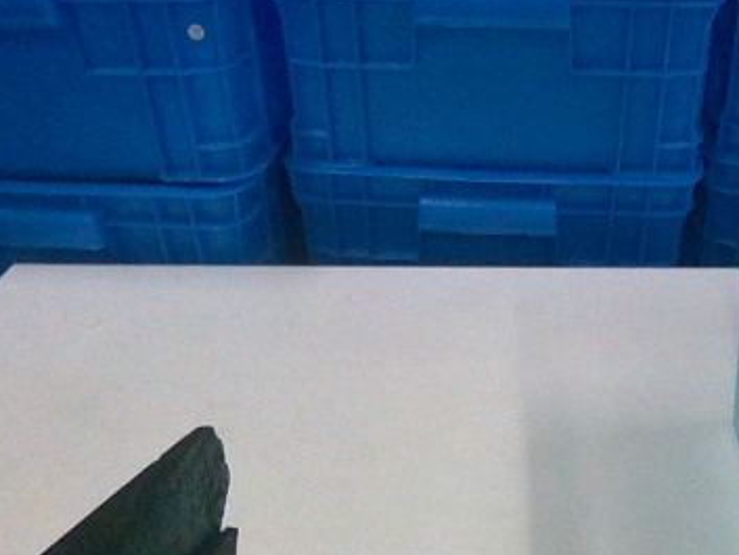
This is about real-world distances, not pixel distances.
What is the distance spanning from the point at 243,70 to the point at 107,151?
0.112 meters

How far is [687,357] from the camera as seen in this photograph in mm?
496

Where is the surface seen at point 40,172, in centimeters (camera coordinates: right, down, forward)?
(-23.0, -7.5, 64.3)

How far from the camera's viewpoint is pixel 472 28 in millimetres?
562

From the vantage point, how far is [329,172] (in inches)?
25.21

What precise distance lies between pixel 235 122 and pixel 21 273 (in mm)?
189

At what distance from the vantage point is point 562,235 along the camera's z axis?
24.88 inches

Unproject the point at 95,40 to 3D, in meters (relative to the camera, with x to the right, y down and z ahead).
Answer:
(-0.175, -0.154, 0.576)

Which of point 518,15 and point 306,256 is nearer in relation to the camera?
point 518,15

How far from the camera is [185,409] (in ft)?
1.661

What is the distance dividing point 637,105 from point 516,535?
0.320m

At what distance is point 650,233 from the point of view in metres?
0.620

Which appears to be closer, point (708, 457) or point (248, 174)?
point (708, 457)

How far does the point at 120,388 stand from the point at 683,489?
325 millimetres

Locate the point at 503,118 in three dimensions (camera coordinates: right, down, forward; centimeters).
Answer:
(9.6, -11.4, 59.7)

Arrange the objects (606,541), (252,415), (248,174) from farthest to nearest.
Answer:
(248,174)
(252,415)
(606,541)

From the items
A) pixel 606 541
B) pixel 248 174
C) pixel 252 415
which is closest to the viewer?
pixel 606 541

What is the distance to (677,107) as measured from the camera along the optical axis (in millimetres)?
570

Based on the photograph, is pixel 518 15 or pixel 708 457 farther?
pixel 518 15

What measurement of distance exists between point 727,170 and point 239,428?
1.326 ft

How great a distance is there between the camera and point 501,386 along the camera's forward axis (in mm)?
495

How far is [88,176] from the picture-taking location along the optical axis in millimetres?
637

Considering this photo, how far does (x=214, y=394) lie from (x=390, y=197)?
211mm
